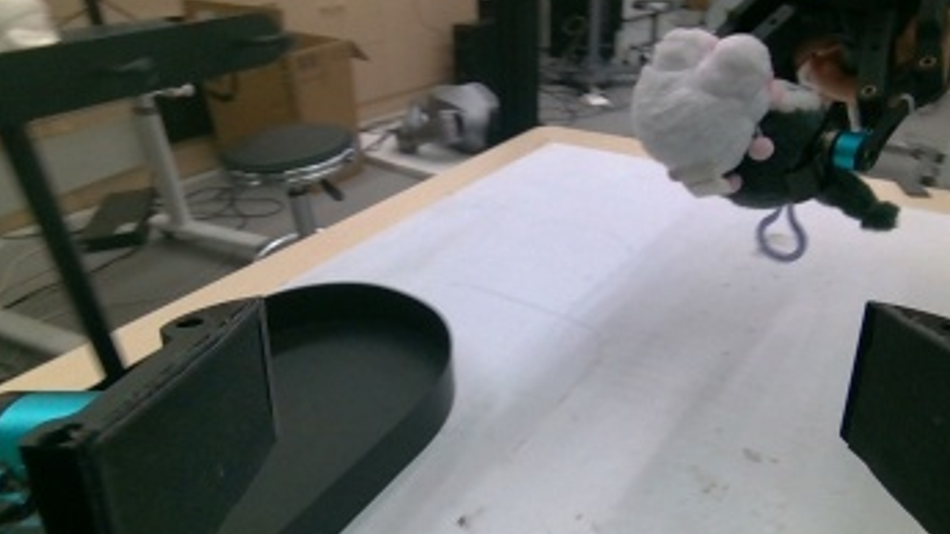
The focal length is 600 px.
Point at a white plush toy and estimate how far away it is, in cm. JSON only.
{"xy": [706, 92], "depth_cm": 22.1}
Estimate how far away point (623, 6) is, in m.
4.12
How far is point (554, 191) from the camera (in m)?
0.60
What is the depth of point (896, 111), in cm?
24.1
